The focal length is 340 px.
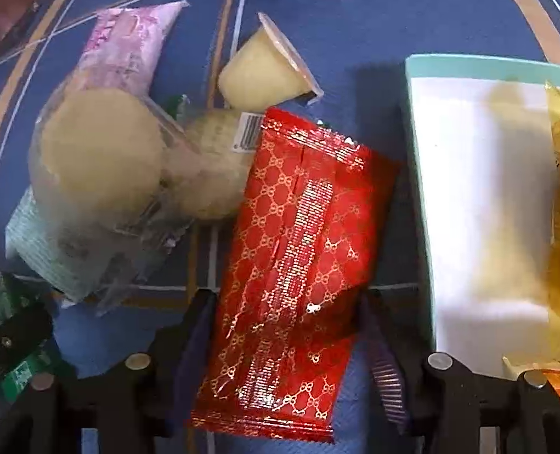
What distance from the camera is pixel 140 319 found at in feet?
0.471

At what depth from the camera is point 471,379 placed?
0.222ft

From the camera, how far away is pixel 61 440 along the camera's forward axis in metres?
0.053

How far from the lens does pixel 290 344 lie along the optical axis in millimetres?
113

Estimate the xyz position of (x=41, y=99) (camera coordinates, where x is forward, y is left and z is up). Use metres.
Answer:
(0.205, 0.190, 0.098)

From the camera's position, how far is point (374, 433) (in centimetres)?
11.4

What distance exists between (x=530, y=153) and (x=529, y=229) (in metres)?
0.038

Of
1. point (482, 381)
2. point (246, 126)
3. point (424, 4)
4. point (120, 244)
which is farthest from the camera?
point (424, 4)

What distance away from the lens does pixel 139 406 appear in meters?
0.065

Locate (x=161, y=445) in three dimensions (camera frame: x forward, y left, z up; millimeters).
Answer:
(126, 55, -102)

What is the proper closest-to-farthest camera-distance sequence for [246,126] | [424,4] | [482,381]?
1. [482,381]
2. [246,126]
3. [424,4]

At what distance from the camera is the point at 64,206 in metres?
0.105

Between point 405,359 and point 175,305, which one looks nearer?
point 405,359

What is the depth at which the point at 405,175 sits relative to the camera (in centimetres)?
13.8

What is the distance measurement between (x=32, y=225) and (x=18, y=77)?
21.1 cm

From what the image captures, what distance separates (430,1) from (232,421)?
245 millimetres

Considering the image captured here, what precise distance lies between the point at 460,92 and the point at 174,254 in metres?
0.152

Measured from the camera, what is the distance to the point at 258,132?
134 millimetres

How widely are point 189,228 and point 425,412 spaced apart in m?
0.122

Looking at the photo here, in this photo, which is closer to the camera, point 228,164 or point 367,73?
point 228,164

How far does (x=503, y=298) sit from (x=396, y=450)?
0.249 ft

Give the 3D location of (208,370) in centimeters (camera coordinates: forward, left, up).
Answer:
(10.7, 2.4, -4.9)

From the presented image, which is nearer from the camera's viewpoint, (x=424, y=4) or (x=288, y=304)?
(x=288, y=304)
